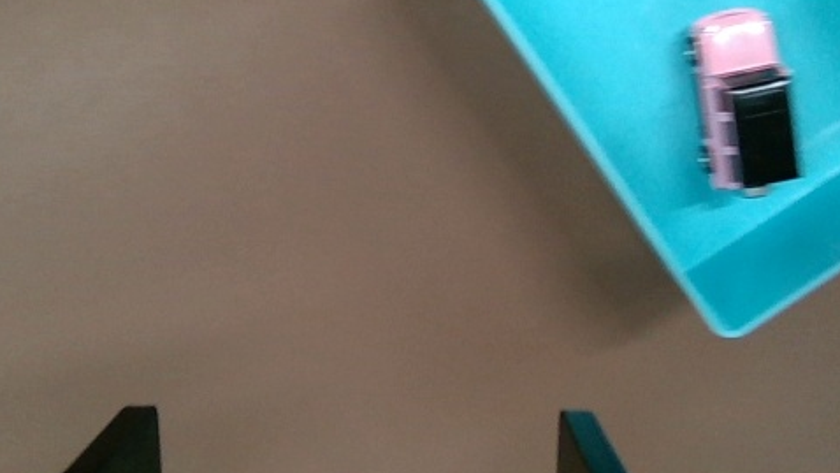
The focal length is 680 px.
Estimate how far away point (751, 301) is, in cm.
43.0
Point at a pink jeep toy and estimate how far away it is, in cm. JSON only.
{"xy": [747, 153], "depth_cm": 45.7}
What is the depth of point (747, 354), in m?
0.526
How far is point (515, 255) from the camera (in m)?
0.523
